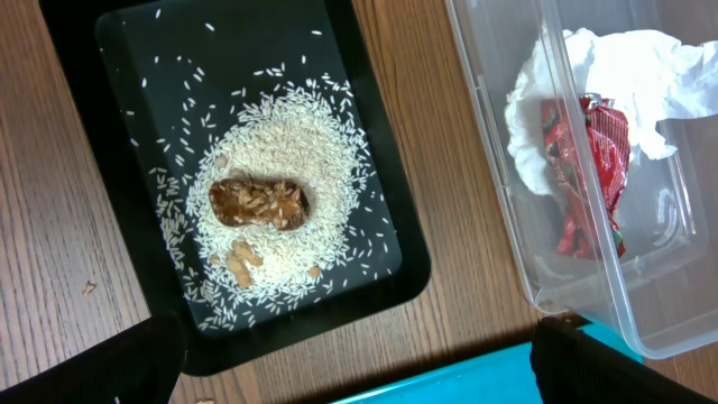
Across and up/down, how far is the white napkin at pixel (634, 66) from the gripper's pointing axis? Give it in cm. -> Right 22.5 centimeters / up 4.3 centimeters
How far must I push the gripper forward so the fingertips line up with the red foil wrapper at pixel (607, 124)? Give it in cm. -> 18.9 centimeters
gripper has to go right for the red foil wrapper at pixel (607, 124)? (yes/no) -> Yes
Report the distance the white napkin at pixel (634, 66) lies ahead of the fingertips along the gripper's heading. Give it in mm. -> 245 millimeters
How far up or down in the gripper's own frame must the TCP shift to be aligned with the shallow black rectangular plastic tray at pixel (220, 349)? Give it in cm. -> Down 14.2 centimeters
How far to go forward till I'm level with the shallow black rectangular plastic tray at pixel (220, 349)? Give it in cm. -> 12.1 centimeters
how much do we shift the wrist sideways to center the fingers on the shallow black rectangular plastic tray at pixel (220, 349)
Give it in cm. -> Left 10.2 centimeters
